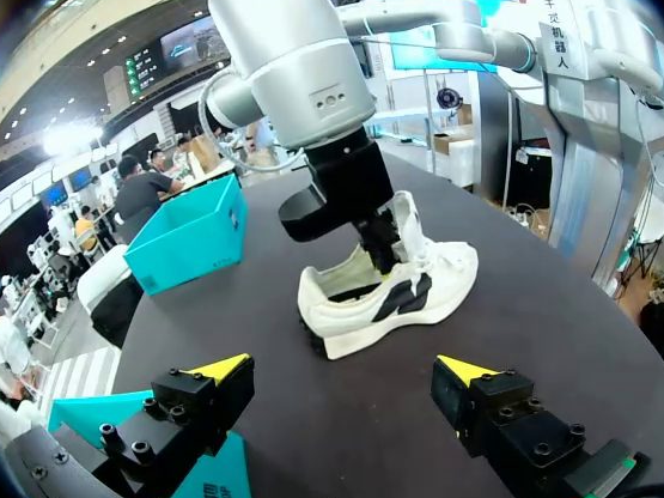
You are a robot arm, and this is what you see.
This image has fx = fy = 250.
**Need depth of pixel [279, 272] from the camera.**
Somewhere near 20.3 inches.

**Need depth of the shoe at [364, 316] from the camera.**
Somewhere near 11.7 inches.

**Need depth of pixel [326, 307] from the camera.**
Somewhere near 11.7 inches.

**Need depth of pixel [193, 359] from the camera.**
Somewhere near 14.2 inches.

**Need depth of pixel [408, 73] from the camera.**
Somewhere near 138.9 inches.

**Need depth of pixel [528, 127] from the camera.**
Somewhere near 53.4 inches.

